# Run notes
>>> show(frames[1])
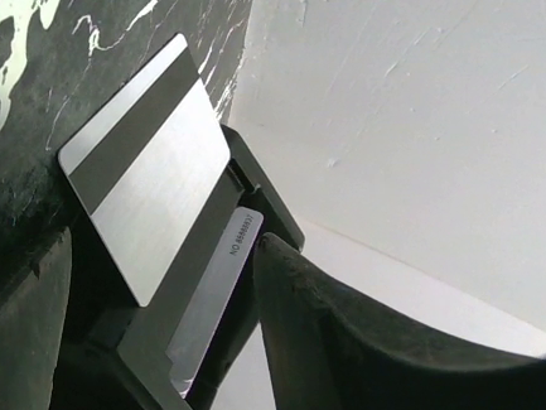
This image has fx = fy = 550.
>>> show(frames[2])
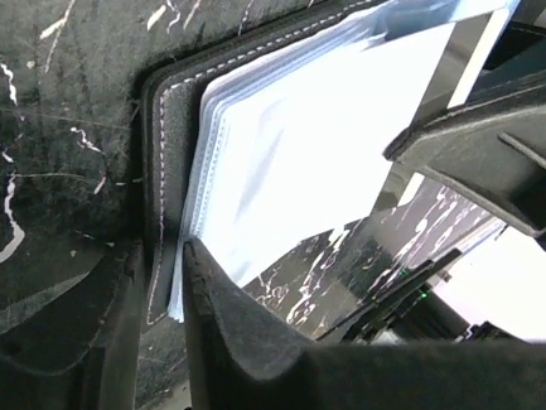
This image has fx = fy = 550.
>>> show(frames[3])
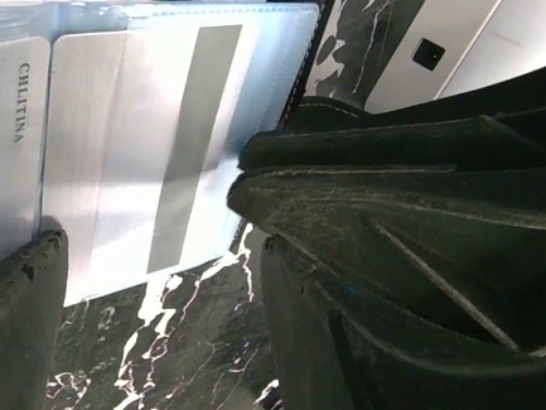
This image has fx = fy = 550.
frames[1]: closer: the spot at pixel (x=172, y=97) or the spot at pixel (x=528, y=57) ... The spot at pixel (x=172, y=97)
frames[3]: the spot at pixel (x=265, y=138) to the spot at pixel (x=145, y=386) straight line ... 147 mm
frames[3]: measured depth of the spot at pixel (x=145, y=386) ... 250 mm
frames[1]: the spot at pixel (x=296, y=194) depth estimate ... 618 mm
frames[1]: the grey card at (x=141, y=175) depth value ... 160 mm
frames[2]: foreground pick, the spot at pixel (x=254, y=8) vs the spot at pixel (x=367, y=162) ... The spot at pixel (x=254, y=8)
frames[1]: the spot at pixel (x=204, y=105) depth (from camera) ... 202 mm
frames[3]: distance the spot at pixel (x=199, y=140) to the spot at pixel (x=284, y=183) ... 28 mm
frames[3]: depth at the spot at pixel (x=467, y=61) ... 198 mm
